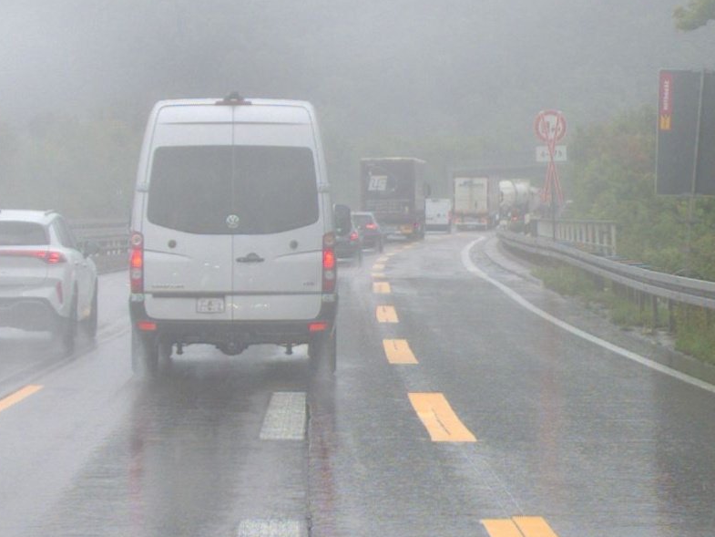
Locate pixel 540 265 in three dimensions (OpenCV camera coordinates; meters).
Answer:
(4.05, -0.07, 69.04)

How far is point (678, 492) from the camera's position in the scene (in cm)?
6861

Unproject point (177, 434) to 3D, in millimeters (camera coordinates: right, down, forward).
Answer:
(-1651, 1513, 28625)

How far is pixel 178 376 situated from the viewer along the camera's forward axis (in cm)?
2869

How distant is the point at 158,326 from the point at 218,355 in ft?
2.00

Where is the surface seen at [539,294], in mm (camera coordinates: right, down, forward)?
(4042, 562, 69102)

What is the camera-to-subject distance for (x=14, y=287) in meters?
34.6

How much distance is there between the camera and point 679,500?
2699 inches

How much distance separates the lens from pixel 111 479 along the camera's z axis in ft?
93.6

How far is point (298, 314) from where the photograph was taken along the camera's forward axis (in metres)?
28.6

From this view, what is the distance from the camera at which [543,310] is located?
226ft

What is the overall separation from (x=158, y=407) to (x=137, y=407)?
0.19m

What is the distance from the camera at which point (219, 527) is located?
2853 centimetres

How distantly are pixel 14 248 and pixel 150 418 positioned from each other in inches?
251

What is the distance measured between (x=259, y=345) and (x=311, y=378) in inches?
23.7

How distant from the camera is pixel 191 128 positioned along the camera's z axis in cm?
2867

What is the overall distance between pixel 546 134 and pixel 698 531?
928 centimetres
